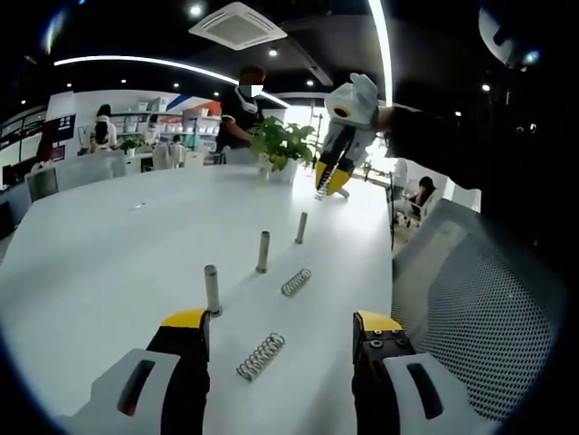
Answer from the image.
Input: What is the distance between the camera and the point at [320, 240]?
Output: 38.7 cm
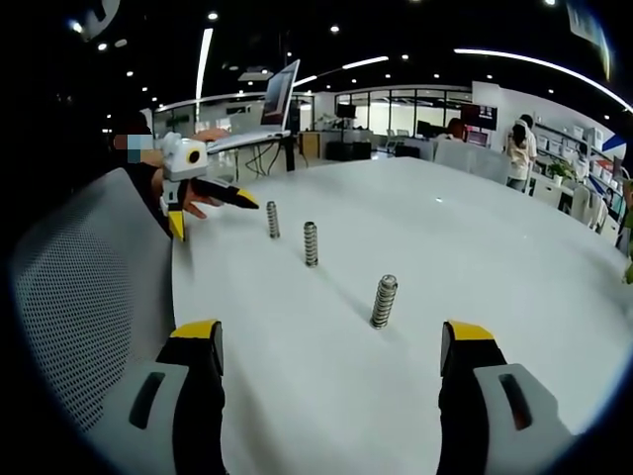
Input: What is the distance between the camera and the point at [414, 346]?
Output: 15.8 cm
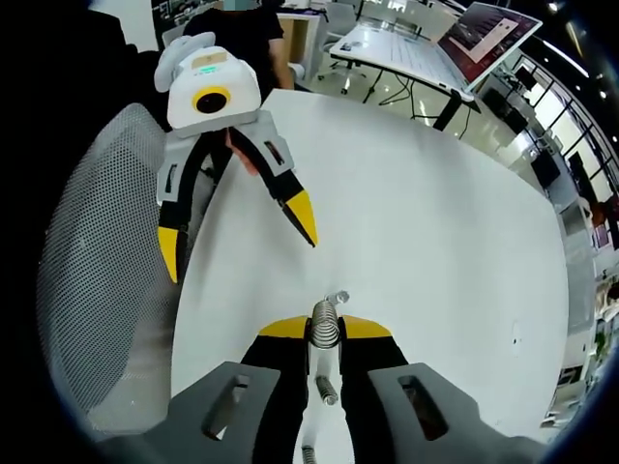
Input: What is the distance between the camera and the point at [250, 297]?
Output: 21.6 cm
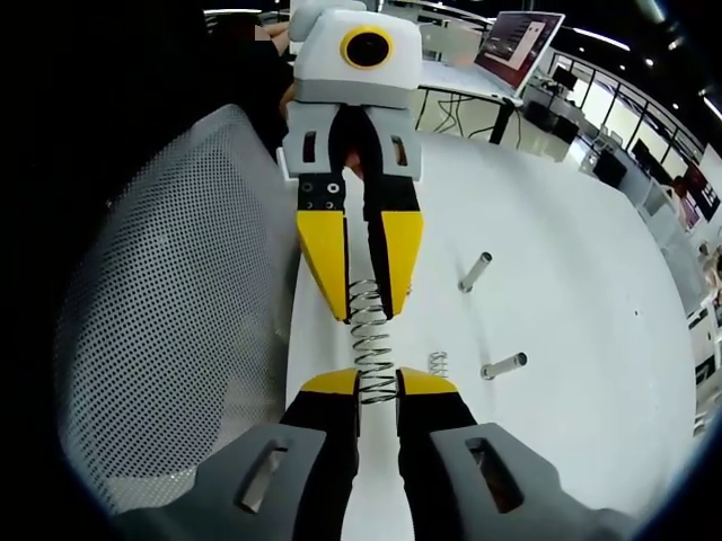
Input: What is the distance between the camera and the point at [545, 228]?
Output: 32.8 cm
